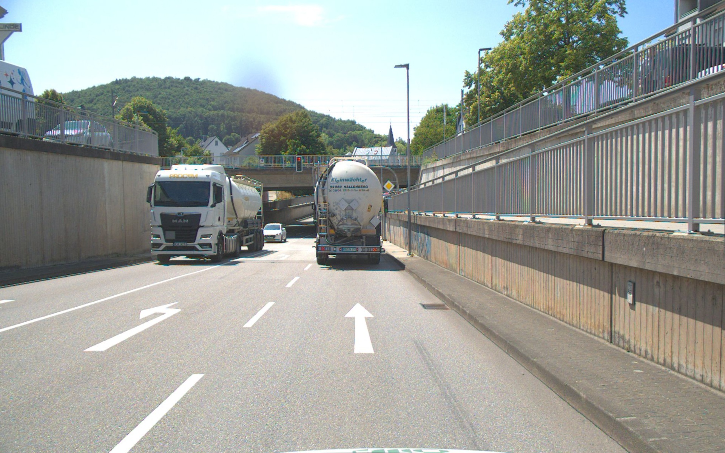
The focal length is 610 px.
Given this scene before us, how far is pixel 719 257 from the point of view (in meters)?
4.91

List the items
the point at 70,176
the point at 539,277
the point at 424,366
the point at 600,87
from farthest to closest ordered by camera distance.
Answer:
the point at 70,176, the point at 600,87, the point at 539,277, the point at 424,366

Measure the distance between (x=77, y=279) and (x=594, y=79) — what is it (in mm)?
15265

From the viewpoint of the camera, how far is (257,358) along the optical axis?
7.13 metres

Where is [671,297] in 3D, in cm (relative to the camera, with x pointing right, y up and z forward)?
(290, -68, 583)

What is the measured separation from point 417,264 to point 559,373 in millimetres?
15581

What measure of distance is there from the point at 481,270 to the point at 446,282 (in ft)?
3.08

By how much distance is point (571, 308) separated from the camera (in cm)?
847

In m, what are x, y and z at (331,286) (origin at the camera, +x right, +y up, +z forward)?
(-0.93, -1.52, 15.22)

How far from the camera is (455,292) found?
41.4ft

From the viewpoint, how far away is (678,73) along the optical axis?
12.4 meters

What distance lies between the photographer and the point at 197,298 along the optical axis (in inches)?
500

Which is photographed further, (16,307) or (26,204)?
(26,204)

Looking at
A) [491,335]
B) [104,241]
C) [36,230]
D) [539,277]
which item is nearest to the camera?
[491,335]

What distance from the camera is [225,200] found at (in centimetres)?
2584

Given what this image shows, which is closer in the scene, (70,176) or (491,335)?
(491,335)

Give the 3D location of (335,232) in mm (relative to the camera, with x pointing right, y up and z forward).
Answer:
(-1213, -338, 22215)

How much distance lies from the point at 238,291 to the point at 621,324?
29.7 feet

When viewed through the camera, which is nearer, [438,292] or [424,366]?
[424,366]

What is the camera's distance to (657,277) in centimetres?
608

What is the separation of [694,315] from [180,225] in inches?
837

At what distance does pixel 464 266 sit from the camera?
16.4 metres

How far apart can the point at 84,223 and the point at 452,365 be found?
62.3ft
